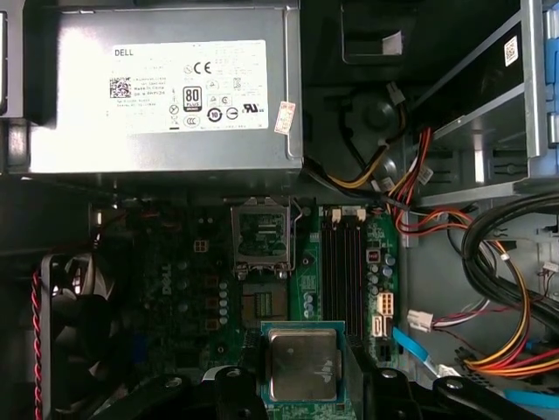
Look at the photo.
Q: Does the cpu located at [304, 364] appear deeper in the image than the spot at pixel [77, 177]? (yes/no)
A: no
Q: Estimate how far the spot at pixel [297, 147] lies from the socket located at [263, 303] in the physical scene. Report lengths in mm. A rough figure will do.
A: Close to 175 millimeters.
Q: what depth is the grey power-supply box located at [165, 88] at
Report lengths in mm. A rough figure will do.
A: Approximately 161 millimeters.
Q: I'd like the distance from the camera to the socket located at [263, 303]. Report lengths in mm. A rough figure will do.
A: Around 297 millimeters.
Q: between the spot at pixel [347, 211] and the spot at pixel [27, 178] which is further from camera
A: The spot at pixel [347, 211].
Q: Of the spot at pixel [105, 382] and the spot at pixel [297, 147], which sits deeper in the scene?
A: The spot at pixel [105, 382] sits farther back.
